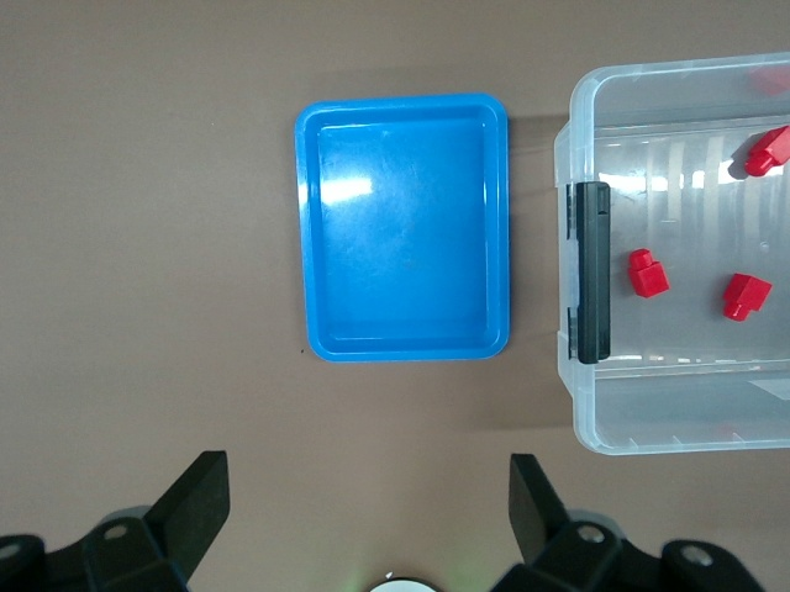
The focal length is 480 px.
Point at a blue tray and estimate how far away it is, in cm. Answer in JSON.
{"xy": [401, 175], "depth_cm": 62.7}
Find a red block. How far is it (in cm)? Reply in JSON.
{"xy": [646, 271], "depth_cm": 59.7}
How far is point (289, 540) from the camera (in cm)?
71.6
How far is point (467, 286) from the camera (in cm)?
64.6
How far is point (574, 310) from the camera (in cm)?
48.4
